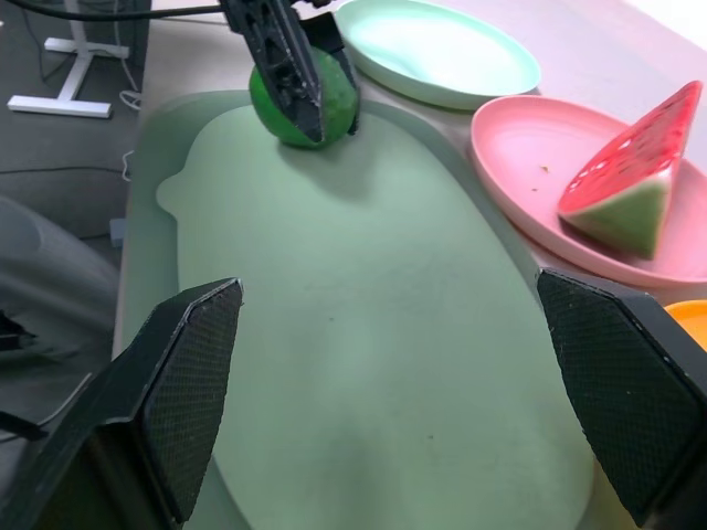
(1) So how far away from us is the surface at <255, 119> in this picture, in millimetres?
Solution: 288
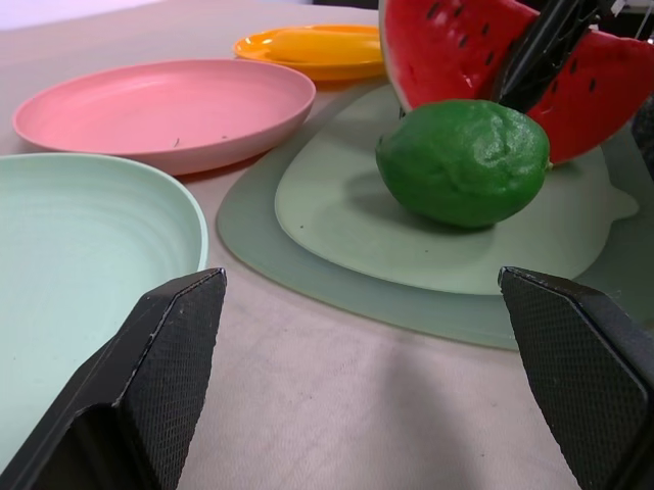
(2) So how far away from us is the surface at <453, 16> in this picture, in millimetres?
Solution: 205
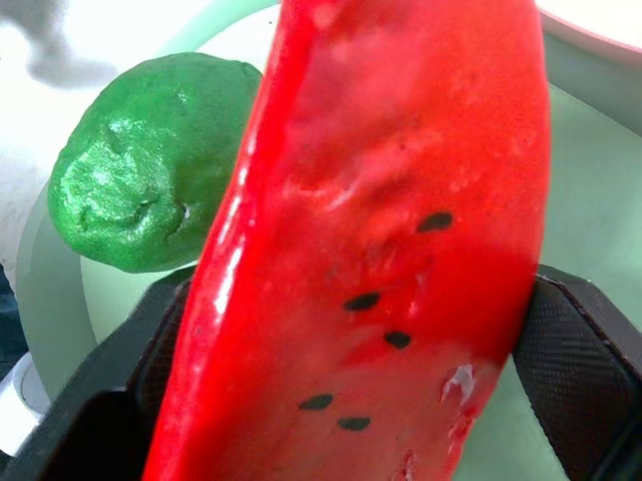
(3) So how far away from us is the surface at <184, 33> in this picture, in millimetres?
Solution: 166
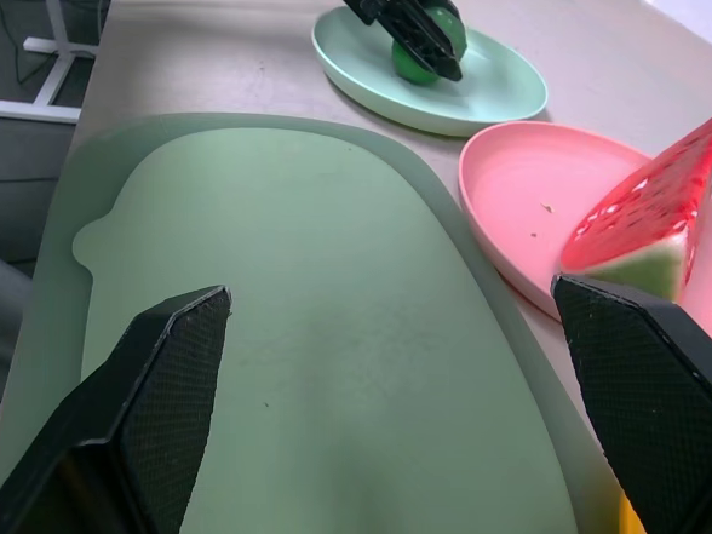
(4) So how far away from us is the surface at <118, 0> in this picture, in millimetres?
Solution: 387
